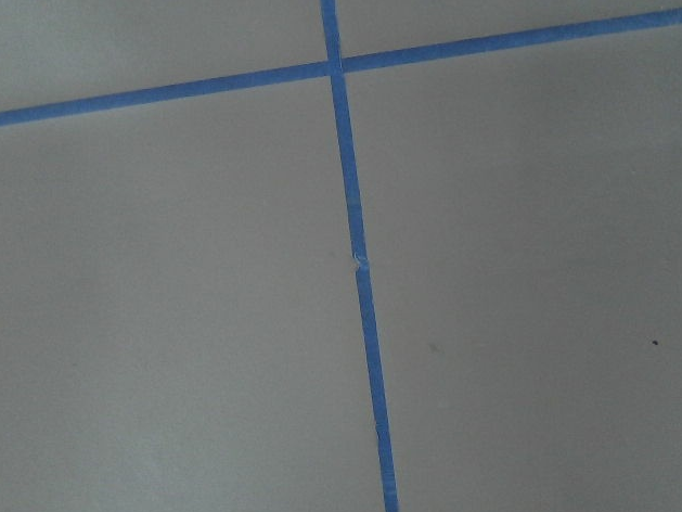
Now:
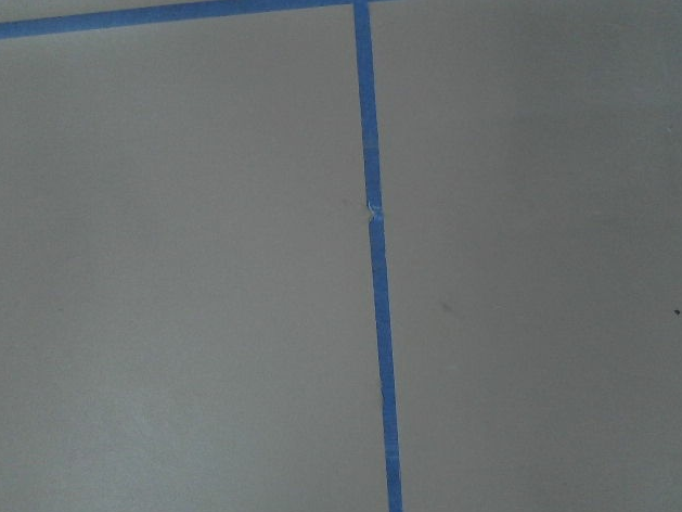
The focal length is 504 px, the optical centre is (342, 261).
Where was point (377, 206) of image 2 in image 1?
[363, 256]
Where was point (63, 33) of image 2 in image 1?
[70, 114]
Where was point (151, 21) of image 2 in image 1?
[148, 100]
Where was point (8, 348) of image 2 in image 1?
[27, 403]
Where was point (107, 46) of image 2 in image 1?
[110, 124]
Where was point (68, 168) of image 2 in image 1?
[78, 235]
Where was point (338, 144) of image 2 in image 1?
[323, 202]
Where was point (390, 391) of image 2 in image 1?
[384, 429]
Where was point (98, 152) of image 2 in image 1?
[104, 219]
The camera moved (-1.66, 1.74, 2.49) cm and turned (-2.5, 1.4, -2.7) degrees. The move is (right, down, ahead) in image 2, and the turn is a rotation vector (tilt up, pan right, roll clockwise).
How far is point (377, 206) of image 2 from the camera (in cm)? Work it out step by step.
Same point in image 1: (363, 256)
Lens distortion: small
Corrected for the turn = (363, 256) rotated by (2.5, -1.4, 2.7) degrees = (351, 235)
Parallax in y = 235 − 206 = 29 px
Pixels from centre = 235 − 261 = -26 px
Depth = (focal length × move down − pixels from centre × move ahead) / parallax = (504 × 1.74 − (-26) × 2.49) / 29 = (876.96 − (-64.74)) / 29 = 941.7 / 29 = 32.5 cm
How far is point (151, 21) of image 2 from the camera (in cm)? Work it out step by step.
Same point in image 1: (148, 100)
Lens distortion: small
Corrected for the turn = (148, 100) rotated by (2.5, -1.4, 2.7) degrees = (139, 64)
Parallax in y = 64 − 21 = 43 px
Pixels from centre = 64 − 261 = -197 px
Depth = (focal length × move down − pixels from centre × move ahead) / parallax = (504 × 1.74 − (-197) × 2.49) / 43 = (876.96 − (-490.53)) / 43 = 1367.49 / 43 = 31.8 cm
